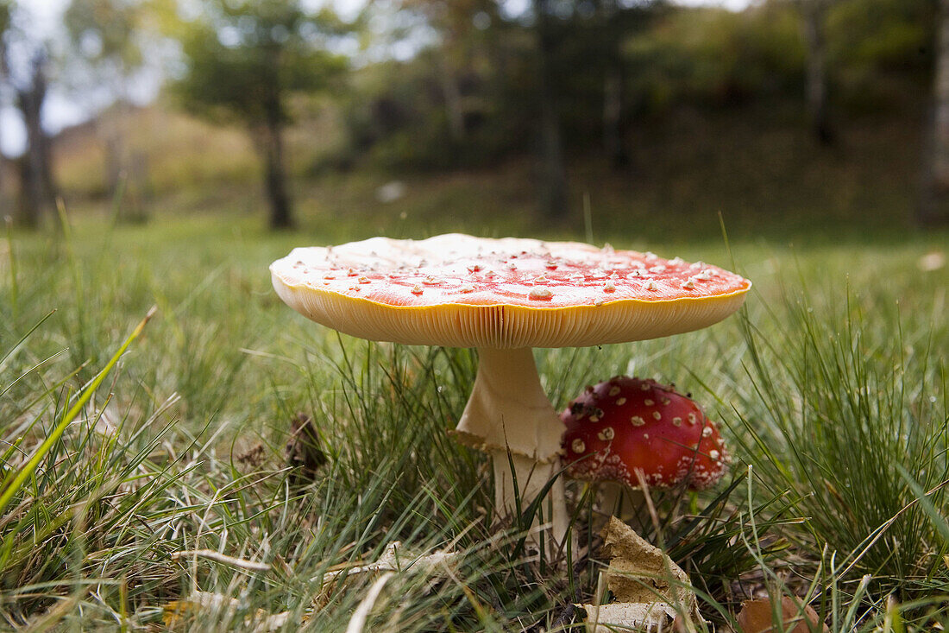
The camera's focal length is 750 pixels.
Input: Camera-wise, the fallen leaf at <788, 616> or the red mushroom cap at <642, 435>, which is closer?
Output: The fallen leaf
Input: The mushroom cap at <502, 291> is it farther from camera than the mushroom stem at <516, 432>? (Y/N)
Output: N
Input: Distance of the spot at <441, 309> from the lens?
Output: 21.4cm
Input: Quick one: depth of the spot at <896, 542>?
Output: 23.8cm
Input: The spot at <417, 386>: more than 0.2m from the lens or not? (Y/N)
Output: Y
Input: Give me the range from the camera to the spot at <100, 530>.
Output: 22.0cm
